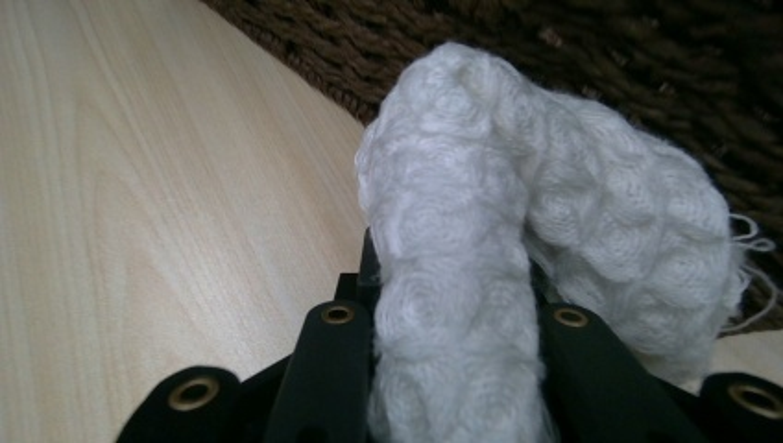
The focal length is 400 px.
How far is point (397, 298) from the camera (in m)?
0.066
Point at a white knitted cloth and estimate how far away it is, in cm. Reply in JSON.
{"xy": [506, 170], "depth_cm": 7.3}
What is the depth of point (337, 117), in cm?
16.3
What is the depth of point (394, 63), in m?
0.122
